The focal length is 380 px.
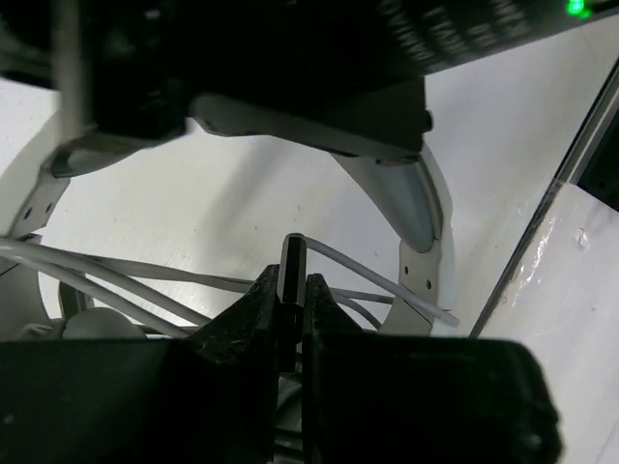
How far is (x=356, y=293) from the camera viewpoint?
337mm

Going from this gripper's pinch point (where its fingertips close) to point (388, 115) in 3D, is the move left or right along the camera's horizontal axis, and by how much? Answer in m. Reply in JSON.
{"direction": "right", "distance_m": 0.024}

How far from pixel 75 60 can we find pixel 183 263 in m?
0.30

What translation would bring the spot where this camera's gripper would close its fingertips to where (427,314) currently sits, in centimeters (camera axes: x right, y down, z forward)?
(5.7, 1.8, 1.5)

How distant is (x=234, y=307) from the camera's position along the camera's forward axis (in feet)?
0.33

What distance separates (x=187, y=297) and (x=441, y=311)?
0.771 ft

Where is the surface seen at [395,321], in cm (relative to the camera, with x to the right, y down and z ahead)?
(4.1, 4.1, 18.2)

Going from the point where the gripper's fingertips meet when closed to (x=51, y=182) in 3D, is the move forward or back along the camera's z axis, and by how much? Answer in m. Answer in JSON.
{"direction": "back", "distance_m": 0.041}

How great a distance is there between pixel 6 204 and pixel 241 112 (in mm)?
83

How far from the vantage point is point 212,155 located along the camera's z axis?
338 millimetres

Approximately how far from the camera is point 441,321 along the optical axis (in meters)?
0.16

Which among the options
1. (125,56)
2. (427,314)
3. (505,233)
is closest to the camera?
(125,56)

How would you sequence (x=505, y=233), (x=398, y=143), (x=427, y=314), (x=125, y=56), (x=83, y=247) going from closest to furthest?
(x=125, y=56) → (x=398, y=143) → (x=427, y=314) → (x=83, y=247) → (x=505, y=233)

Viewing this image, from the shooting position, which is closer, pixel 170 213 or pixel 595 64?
pixel 170 213

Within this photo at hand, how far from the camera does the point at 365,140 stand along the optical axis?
0.08 m

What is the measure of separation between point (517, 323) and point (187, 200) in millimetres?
316

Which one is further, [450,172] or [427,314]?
[450,172]

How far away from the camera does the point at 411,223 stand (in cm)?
15.4

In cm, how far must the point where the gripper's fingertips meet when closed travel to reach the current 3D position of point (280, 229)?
19.0

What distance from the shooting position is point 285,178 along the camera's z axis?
34.1 cm

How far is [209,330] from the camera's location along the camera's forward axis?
0.279 ft

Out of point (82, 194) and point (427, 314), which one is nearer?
point (427, 314)

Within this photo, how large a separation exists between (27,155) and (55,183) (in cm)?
1.2

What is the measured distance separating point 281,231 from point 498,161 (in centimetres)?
21.2

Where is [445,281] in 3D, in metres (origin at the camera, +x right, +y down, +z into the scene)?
(0.057, 0.019, 0.159)

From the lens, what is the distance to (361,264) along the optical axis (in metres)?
0.34

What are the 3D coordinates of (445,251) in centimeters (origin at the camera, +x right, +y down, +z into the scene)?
(5.6, 0.7, 15.5)
